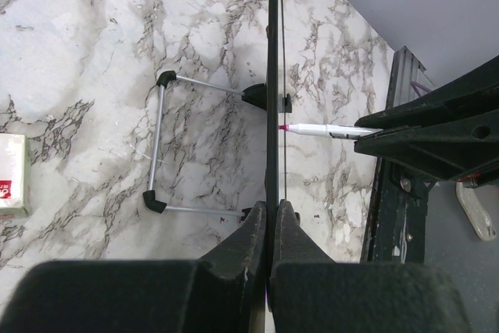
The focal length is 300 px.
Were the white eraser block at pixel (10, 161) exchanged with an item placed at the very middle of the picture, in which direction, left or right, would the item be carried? left
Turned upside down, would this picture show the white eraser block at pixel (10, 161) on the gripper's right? yes
